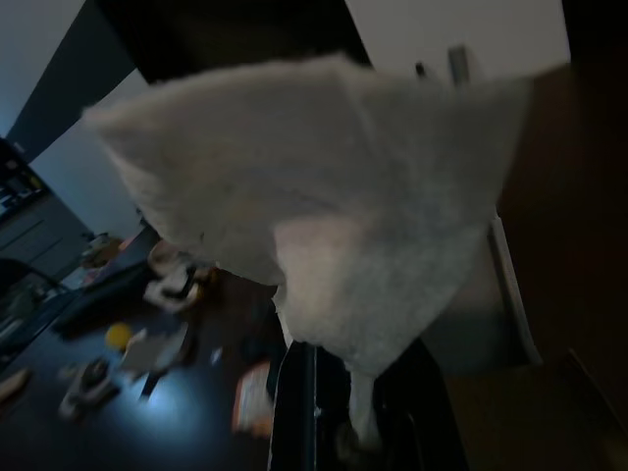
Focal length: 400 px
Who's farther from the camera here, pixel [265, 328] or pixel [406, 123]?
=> Pixel [265, 328].
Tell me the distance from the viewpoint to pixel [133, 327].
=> 0.616 meters.
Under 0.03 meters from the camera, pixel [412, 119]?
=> No.
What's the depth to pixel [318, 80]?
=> 0.067 meters.
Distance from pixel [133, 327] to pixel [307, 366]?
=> 0.628 meters.
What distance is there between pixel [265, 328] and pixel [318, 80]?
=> 0.397 meters.
